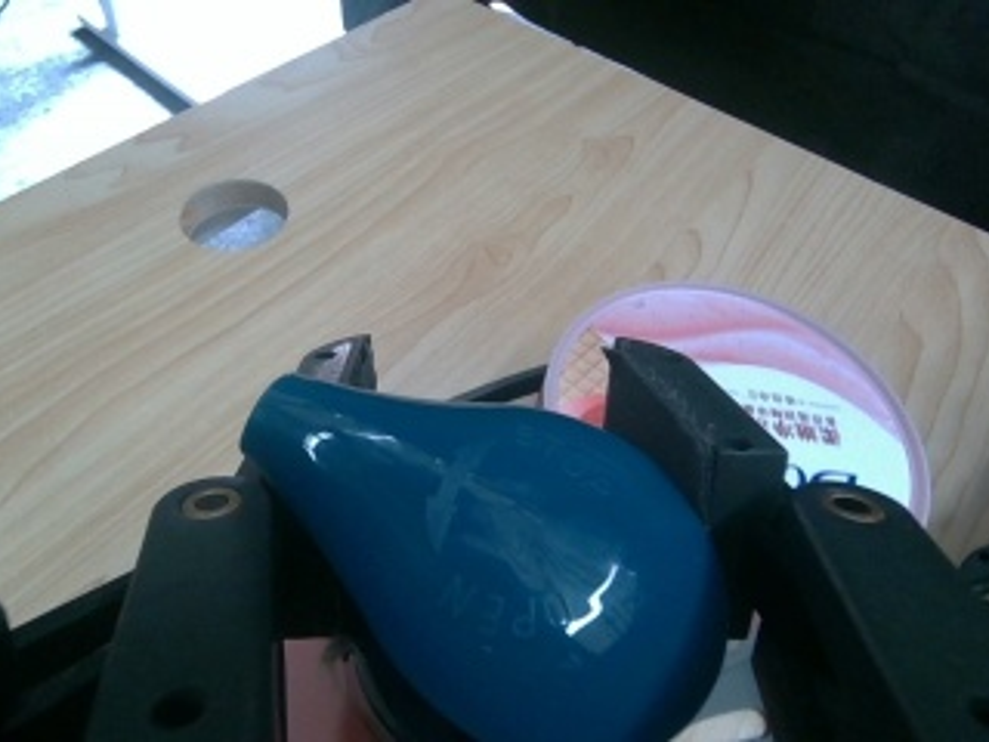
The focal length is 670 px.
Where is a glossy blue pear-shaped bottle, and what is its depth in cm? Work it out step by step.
Position in the image: (508, 533)
Opposite edges: (321, 549), (723, 602)
Span in pixels = √((723 − 321)² + (602 − 549)²) = 405 px
Physical span ≈ 4.5 cm
Depth = focal length × physical span ÷ span in pixels = 670 × 4.5 ÷ 405 = 7.4 cm
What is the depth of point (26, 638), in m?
0.065
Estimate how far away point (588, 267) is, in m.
0.305
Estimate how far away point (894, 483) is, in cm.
16.2
